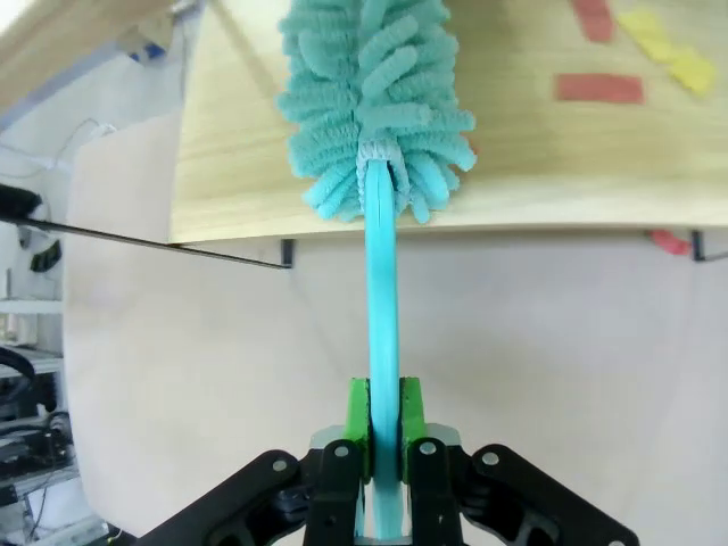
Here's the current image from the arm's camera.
Looking through the camera, the spot at pixel x=663, y=374 is about 289 mm away.
Looking through the camera, the spot at pixel x=30, y=406 is about 1420 mm away.
The depth at the spot at pixel x=470, y=61 is 193 mm.
Measured from the camera, the closer of the spot at pixel x=106, y=212 and the spot at pixel x=482, y=357 is the spot at pixel x=482, y=357.
Between the spot at pixel x=491, y=217 and the spot at pixel x=77, y=264, the nearer to the camera turns out to be the spot at pixel x=491, y=217.
The segment joining the spot at pixel x=491, y=217 and the spot at pixel x=30, y=406 has a length of 2135 mm.
